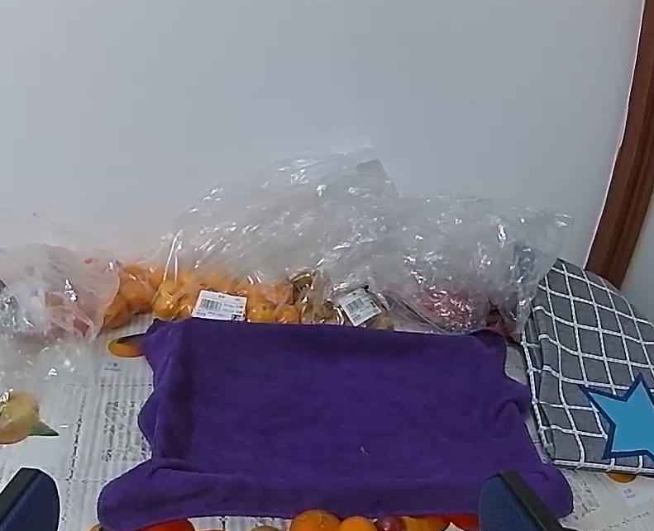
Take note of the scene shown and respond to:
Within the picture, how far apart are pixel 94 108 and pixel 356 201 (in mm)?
338

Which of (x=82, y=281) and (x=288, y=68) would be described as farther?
(x=288, y=68)

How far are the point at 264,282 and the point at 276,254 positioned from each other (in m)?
0.04

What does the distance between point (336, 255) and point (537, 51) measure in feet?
1.38

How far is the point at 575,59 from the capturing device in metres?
0.66

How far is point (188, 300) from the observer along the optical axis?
563 mm

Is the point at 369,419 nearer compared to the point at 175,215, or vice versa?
the point at 369,419

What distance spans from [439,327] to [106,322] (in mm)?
385

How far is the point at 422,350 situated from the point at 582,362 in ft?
0.68

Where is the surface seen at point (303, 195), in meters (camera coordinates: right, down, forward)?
(-0.027, -0.086, 0.615)

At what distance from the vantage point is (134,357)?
19.57 inches

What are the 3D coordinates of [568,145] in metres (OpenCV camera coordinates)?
(0.380, -0.195, 0.721)

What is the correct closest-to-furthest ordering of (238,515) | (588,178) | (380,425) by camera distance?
1. (238,515)
2. (380,425)
3. (588,178)

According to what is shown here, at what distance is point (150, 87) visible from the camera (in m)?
0.55

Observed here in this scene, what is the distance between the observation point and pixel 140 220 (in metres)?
0.61

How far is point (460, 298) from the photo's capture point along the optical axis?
60.3 centimetres

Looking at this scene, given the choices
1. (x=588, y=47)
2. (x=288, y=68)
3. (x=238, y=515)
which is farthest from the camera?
(x=588, y=47)

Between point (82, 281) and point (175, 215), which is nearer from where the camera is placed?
point (82, 281)

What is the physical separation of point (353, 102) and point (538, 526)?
592 millimetres

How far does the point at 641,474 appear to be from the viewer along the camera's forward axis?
0.44m

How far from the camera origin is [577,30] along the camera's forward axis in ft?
2.09

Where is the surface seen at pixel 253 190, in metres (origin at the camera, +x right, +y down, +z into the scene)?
(-0.085, -0.090, 0.593)

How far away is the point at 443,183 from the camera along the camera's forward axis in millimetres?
700
